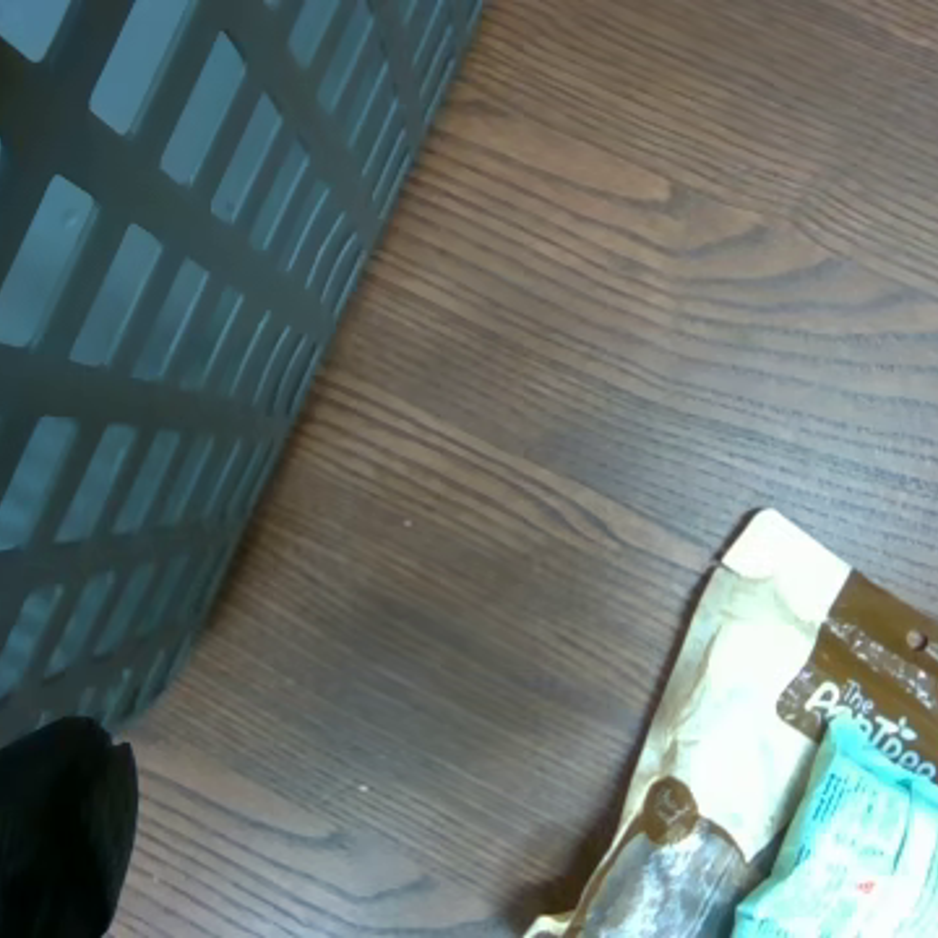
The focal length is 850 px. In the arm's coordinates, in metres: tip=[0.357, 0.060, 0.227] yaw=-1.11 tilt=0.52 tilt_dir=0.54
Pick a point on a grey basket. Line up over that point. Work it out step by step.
Grey basket: pixel (173, 194)
Going straight down, the gripper lands at: (553, 594)
Error right in the picture: about -0.071 m
Error up in the picture: about 0.090 m
Picture right, in the arm's axes = (cos(yaw), sin(yaw)) = (cos(-1.11), sin(-1.11)) = (0.445, -0.896)
Picture up, in the arm's axes = (-sin(yaw), cos(yaw)) = (0.896, 0.445)
Move = error right * picture right + error up * picture up = -0.071 * (0.445, -0.896) + 0.090 * (0.896, 0.445) = (0.049, 0.104) m
New position = tip + move = (0.357, 0.060) + (0.049, 0.104) = (0.406, 0.164) m
Length of the move = sqrt(0.049^2 + 0.104^2) = 0.115 m
Lined up before moving (within 0.02 m)? 0.115 >= 0.02, so no
